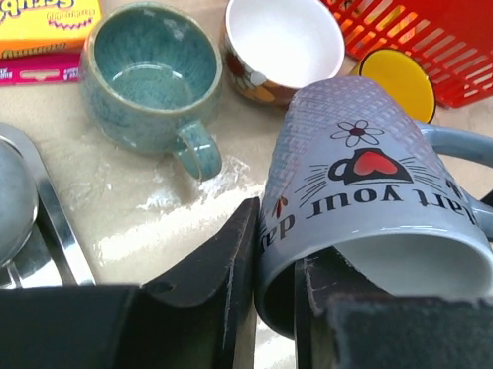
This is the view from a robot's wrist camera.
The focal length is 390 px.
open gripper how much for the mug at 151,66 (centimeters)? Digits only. 9.7
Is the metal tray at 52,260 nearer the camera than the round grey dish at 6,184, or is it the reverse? round grey dish
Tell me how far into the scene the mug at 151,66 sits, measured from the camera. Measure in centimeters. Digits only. 34.9
